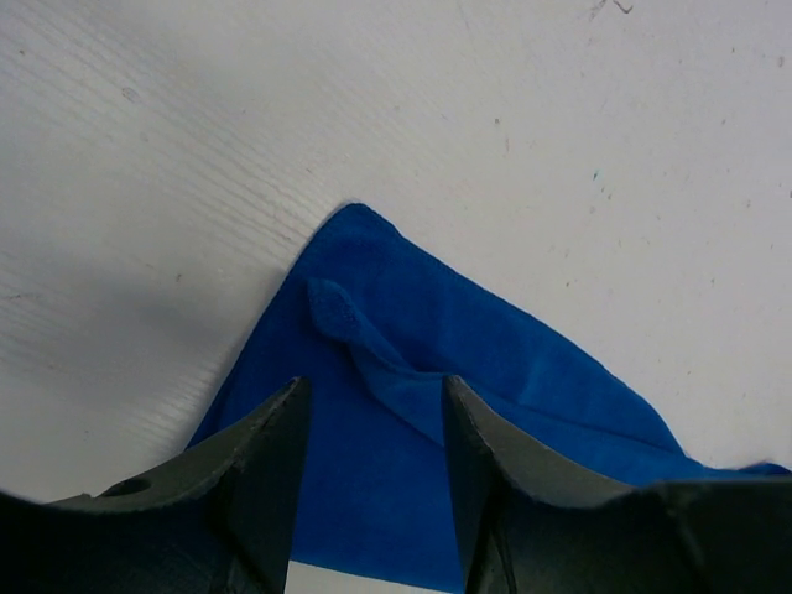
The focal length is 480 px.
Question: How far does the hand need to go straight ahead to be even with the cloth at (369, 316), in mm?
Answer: Estimated 56 mm.

